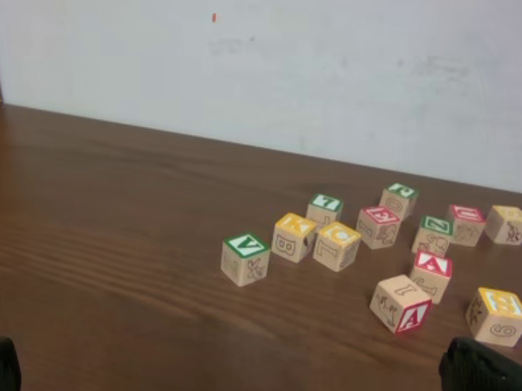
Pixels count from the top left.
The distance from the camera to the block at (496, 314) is 12.4 in.
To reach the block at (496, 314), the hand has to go right.
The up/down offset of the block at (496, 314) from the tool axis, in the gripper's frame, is 5.4 in down.
